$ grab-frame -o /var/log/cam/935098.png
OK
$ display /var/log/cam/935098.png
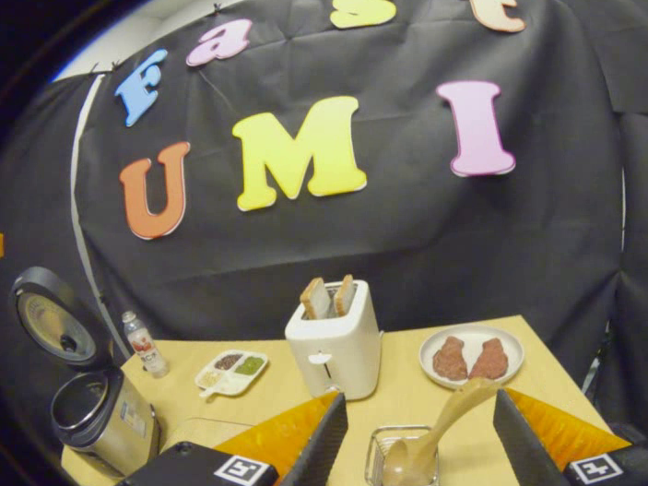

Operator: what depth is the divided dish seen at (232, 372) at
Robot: approximately 61.0 cm
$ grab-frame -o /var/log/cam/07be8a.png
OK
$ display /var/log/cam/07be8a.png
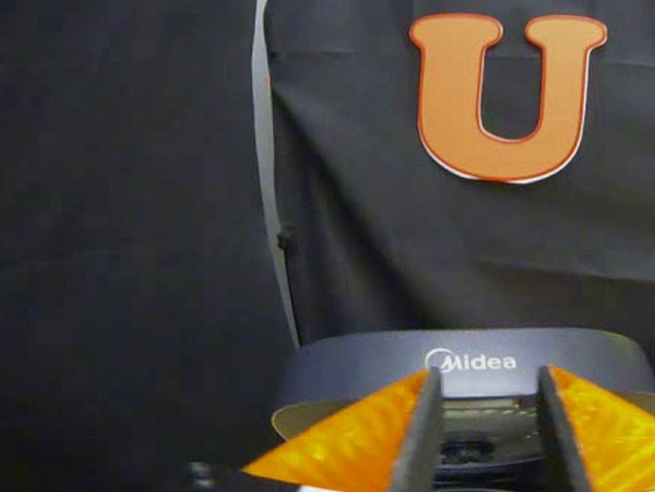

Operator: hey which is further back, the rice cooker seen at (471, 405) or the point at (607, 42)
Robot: the point at (607, 42)
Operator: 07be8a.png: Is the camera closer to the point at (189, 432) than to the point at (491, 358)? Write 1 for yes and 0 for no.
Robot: 0
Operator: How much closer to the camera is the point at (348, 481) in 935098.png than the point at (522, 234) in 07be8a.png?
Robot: 42.1 cm
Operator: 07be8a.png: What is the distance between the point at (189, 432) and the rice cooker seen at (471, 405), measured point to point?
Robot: approximately 85.0 cm
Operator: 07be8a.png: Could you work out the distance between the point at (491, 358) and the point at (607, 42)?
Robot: approximately 62.0 cm
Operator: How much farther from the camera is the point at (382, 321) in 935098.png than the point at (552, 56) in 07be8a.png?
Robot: 19.1 cm
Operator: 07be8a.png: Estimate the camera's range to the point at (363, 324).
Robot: approximately 91.3 cm
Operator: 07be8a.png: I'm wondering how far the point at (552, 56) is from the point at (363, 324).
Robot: approximately 64.4 cm
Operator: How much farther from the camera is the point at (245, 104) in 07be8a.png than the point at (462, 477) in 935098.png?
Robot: 57.2 cm
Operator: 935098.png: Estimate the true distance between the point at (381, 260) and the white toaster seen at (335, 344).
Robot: approximately 37.7 cm
